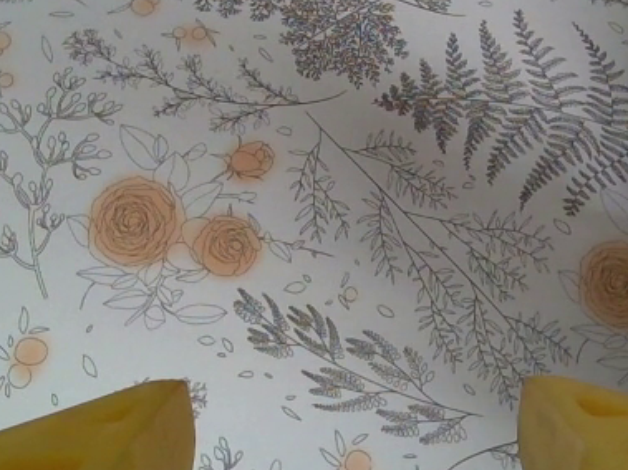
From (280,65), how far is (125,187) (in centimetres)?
9.0

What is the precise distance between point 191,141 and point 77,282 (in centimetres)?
7.7

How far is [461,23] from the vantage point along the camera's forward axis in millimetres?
306

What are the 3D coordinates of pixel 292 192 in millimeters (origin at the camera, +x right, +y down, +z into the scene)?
(-9, -19, 287)

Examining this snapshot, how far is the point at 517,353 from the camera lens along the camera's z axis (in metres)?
0.278

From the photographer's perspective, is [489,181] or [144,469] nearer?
[144,469]

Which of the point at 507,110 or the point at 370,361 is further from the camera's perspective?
the point at 507,110

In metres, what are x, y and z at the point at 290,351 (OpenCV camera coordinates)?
(-0.009, 0.048, 0.275)

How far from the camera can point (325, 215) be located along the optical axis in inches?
11.27

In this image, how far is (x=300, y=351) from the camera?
275 mm

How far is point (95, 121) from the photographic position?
0.952 ft

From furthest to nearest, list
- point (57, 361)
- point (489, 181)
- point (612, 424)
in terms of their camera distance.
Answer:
point (489, 181)
point (57, 361)
point (612, 424)

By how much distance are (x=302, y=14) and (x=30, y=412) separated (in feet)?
0.686

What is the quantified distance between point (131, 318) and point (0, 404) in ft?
0.193

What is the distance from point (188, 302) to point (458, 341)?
0.115m

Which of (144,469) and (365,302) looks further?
(365,302)

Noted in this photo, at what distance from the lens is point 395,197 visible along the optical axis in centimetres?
28.9

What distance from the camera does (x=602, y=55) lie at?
30.6 centimetres

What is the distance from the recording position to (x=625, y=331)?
0.923 ft

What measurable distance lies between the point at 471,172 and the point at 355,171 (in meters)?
0.054

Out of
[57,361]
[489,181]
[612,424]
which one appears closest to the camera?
[612,424]

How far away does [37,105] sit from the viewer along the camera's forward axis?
291mm

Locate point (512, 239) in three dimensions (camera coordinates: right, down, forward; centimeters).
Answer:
(8.9, 0.2, 28.7)
